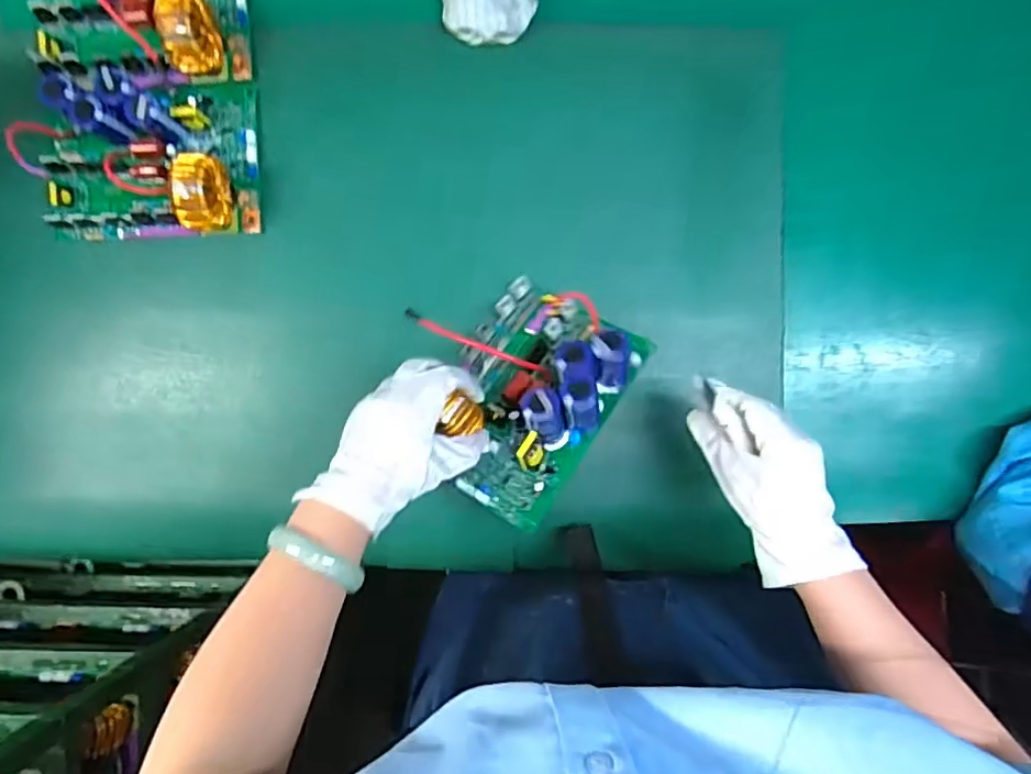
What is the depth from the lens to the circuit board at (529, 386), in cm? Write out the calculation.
Edges: (586, 295), (456, 488)
True span across the view ≈ 19.1 cm
Span in pixels = √((586 - 456)² + (488 - 295)²) = 233 px
Focal length ≈ 650 px
Depth = focal length × true span / span in pixels = 650 × 19.1 / 233 = 53.3 cm
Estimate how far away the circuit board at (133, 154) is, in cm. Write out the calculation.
Edges: (4, 142), (260, 142)
True span across the view ≈ 23.5 cm
Span in pixels = 260 - 4 = 256 px
Depth = focal length × true span / span in pixels = 650 × 23.5 / 256 = 59.7 cm
